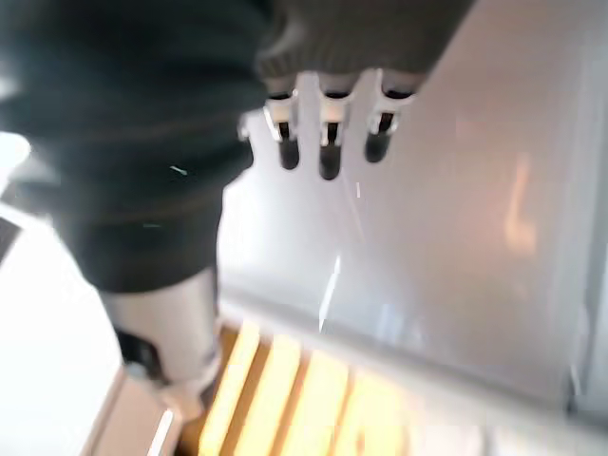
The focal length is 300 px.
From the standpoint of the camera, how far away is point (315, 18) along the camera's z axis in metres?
0.063

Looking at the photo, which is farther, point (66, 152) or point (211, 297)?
point (211, 297)

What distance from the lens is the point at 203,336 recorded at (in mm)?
77

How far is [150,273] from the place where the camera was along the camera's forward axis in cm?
6.1

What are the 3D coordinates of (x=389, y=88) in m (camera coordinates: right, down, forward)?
(0.035, -0.053, 0.105)

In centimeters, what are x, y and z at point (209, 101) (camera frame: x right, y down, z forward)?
(-1.3, -2.4, 5.0)

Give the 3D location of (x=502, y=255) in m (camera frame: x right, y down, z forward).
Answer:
(0.234, 0.014, 0.331)

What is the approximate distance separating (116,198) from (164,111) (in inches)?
0.68

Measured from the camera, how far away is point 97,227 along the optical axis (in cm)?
5.5

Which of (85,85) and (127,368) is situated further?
(127,368)

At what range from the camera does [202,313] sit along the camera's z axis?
0.073m

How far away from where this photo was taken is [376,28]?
0.069 metres

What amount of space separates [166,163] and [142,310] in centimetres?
3.3

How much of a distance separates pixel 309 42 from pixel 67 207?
6.1cm

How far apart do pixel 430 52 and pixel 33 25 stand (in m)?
0.087

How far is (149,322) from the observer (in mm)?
68

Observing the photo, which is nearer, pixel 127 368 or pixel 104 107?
pixel 104 107

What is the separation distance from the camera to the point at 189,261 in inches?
2.53

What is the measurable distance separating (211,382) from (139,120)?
0.237 feet

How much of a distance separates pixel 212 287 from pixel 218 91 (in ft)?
0.143

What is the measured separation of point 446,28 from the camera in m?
0.074
